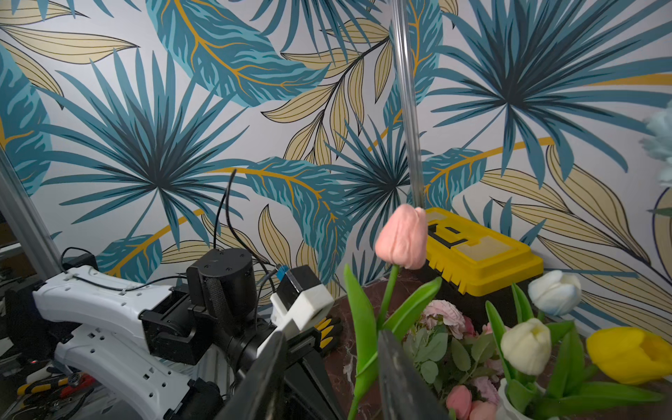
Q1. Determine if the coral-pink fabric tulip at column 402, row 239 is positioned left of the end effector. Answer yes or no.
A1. No

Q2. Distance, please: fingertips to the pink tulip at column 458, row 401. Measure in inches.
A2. 16.8

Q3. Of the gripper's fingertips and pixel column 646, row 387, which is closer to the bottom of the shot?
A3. Pixel column 646, row 387

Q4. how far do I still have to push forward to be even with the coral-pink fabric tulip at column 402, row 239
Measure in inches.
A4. 2.8

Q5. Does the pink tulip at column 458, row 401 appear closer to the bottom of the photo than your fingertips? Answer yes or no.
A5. Yes

